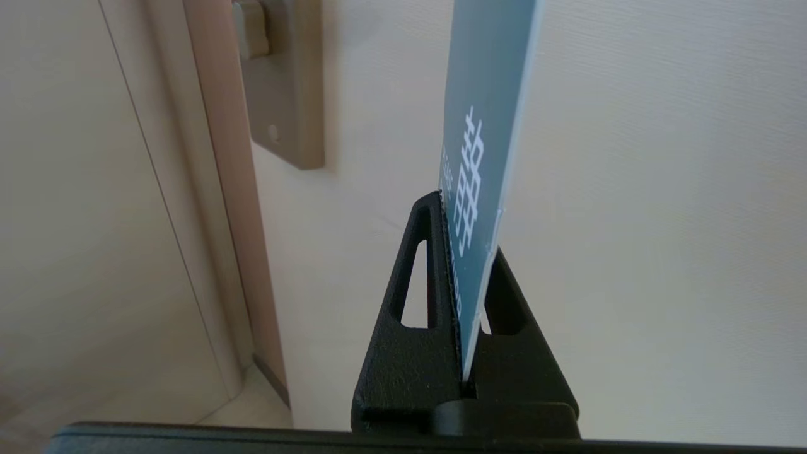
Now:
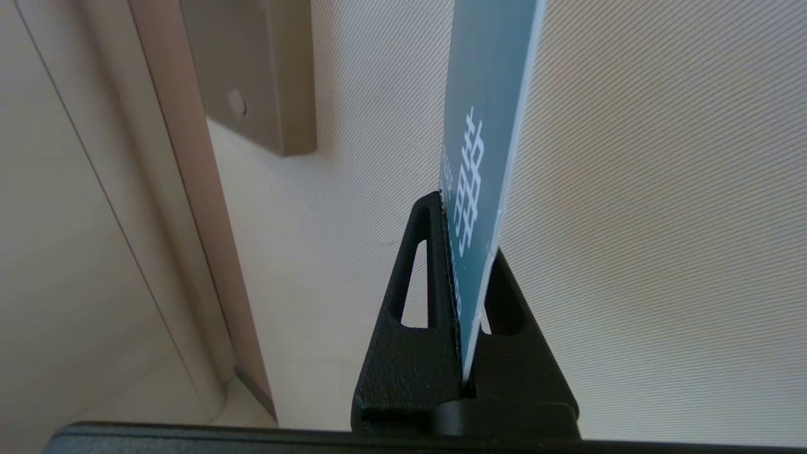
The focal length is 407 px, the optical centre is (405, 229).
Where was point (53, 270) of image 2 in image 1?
[117, 255]
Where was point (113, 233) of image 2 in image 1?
[165, 228]
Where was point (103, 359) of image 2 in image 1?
[147, 335]
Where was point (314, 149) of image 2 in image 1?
[324, 164]
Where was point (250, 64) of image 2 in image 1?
[284, 109]
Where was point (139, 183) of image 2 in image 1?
[187, 188]
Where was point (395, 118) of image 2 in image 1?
[373, 148]
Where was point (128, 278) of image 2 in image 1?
[173, 267]
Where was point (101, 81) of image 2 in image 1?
[166, 106]
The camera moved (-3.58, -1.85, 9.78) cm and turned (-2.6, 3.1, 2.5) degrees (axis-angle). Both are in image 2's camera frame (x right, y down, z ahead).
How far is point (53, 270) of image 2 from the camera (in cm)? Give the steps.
Same point in image 1: (117, 255)
Lens distortion: small
With the camera's turn undone = (117, 255) rotated by (2.6, -3.1, -2.5) degrees = (85, 251)
Disparity in x = 85 − 53 = 32 px
Pixels from centre = 85 − 405 = -320 px
Depth = (focal length × move right − pixels from centre × move ahead) ÷ disparity = (407 × (-3.58) − (-320) × 9.78) ÷ 32 = (-1457.06 − (-3129.6)) ÷ 32 = 1672.54 ÷ 32 = 52.3 cm
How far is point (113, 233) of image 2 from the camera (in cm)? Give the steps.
Same point in image 1: (165, 228)
Lens distortion: small
With the camera's turn undone = (165, 228) rotated by (2.6, -3.1, -2.5) degrees = (134, 221)
Disparity in x = 134 − 113 = 21 px
Pixels from centre = 134 − 405 = -271 px
Depth = (focal length × move right − pixels from centre × move ahead) ÷ disparity = (407 × (-3.58) − (-271) × 9.78) ÷ 21 = (-1457.06 − (-2650.38)) ÷ 21 = 1193.32 ÷ 21 = 56.8 cm
